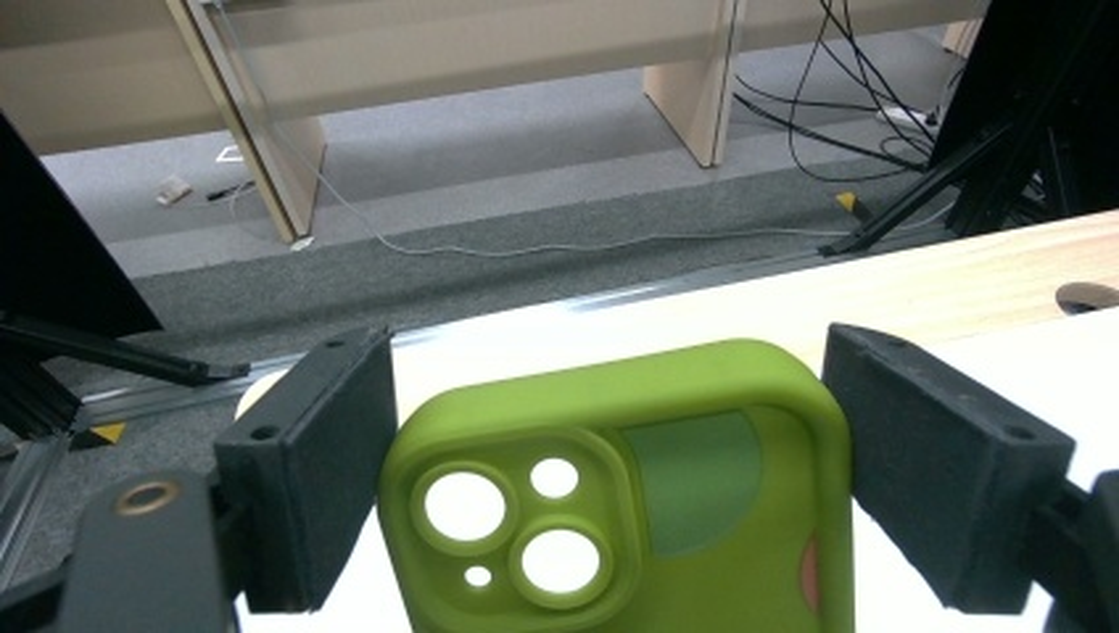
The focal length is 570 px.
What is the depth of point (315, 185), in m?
1.77
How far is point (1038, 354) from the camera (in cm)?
32.5
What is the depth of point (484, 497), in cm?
9.0
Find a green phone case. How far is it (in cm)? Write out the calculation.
Pixel: (642, 476)
Opposite edges: (381, 486), (848, 486)
Span in pixels = 848 - 381 = 467 px
Actual span: about 7.2 cm
Depth = focal length * actual span / span in pixels = 570 * 7.2 / 467 = 8.8 cm
